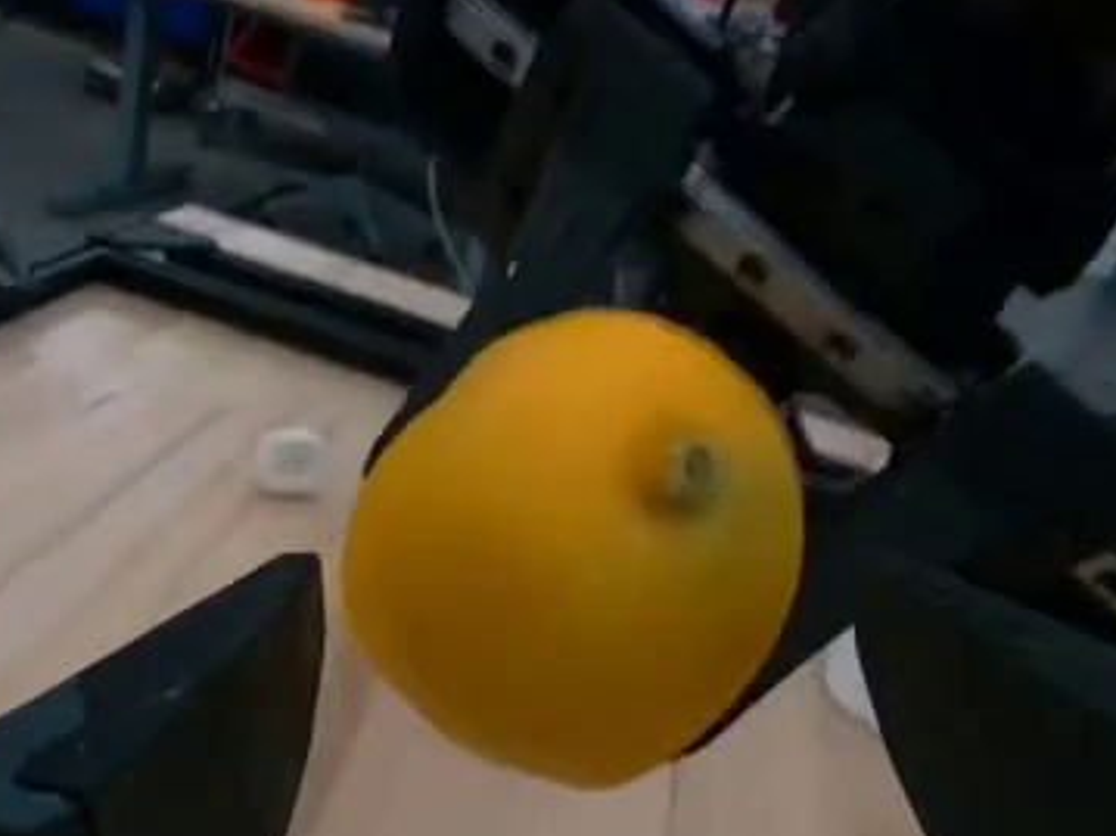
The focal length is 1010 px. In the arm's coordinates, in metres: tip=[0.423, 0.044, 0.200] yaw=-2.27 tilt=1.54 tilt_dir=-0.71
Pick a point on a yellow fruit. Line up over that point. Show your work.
Yellow fruit: at (573, 557)
Where the gripper would land: (607, 607)
Error right in the image: about -0.007 m
Error up in the image: about -0.006 m (measured parallel to the ground, though from here the point appears above the landing spot)
Image right, in the arm's axes = (cos(yaw), sin(yaw)) = (cos(-2.27), sin(-2.27)) = (-0.644, -0.765)
Image up, in the arm's axes = (-sin(yaw), cos(yaw)) = (0.765, -0.644)
Move = error right * image right + error up * image up = -0.007 * (-0.644, -0.765) + (-0.006) * (0.765, -0.644) = (0.000, 0.009) m
Goal = tip + move = (0.423, 0.044) + (0.000, 0.009) = (0.423, 0.053) m
Distance to move = sqrt(0.000^2 + 0.009^2) = 0.009 m
Lined up before the move (within 0.02 m)? 0.009 < 0.02, so yes
